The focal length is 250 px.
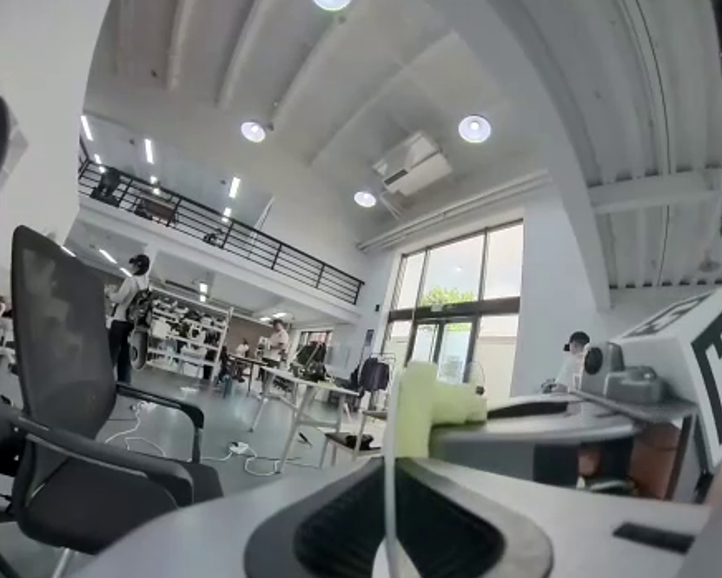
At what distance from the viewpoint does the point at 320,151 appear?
5555 mm

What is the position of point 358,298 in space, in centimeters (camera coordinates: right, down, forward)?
(-7.1, 25.8, 667.4)

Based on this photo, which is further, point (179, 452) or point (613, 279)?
point (613, 279)

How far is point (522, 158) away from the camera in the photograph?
3978 millimetres

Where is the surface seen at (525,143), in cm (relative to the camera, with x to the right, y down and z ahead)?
(282.0, -273.7, 374.6)

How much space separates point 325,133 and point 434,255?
3.600 meters

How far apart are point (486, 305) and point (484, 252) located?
1.143 meters

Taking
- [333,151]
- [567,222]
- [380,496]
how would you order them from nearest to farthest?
[380,496] → [567,222] → [333,151]

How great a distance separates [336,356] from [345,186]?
432.3cm

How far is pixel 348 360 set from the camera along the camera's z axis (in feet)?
19.275

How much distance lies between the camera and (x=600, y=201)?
1333mm

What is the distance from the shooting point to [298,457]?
191.4 centimetres

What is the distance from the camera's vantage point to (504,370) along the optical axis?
336.1 centimetres

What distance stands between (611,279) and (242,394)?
5.801 meters

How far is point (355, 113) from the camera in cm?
455.4

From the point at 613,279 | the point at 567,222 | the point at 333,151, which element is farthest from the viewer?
the point at 333,151

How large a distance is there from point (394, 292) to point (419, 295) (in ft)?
2.430

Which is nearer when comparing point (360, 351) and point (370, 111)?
point (370, 111)

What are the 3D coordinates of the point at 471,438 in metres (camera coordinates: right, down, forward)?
(0.050, 0.067, 0.094)

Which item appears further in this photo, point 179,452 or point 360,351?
point 360,351

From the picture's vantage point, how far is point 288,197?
5.927m

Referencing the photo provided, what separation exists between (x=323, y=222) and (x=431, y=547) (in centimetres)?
664.2

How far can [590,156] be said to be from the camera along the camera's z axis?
49.07 inches
